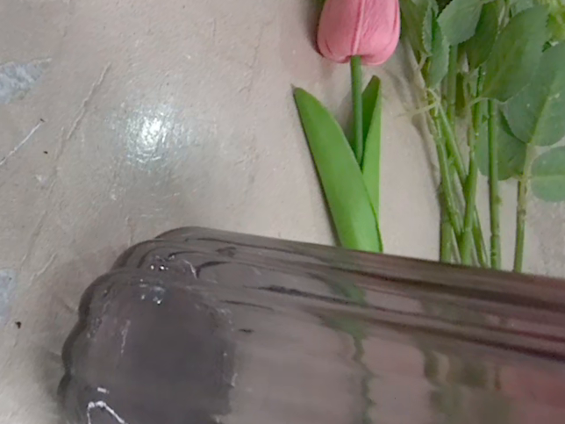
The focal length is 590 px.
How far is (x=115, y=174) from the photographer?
0.217 m

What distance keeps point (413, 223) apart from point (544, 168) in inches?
4.47

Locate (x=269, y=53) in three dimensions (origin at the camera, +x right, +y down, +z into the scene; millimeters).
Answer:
(-9, -70, 291)

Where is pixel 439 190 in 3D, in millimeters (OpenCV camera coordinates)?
(87, -12, 399)

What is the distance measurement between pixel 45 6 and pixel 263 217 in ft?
0.428

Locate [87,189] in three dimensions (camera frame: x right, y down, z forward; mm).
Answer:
(-71, -8, 207)

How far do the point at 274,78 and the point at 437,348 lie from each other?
0.586ft

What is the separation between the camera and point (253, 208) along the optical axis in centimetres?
27.4

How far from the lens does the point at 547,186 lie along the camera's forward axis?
1.446 ft

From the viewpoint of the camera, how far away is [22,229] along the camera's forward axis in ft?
0.609

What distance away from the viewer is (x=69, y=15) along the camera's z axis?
0.207 meters

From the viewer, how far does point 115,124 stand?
0.718 ft

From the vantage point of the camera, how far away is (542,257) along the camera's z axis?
0.498m

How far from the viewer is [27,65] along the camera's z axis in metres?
0.192

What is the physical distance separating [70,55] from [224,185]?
0.087 m

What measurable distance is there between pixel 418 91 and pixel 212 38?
16.3 centimetres

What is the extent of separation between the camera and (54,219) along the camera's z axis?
19.6cm
